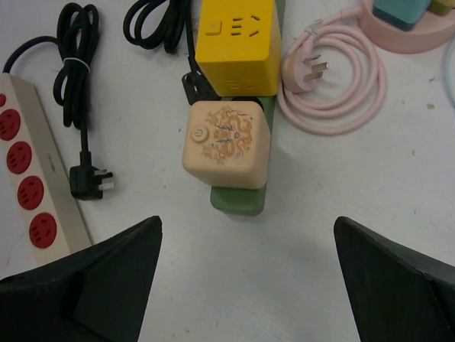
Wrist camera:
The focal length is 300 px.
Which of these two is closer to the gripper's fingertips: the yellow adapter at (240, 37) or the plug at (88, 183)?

The yellow adapter.

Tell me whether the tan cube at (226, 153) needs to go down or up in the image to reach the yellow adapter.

Up.

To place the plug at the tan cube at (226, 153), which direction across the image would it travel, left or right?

Right.

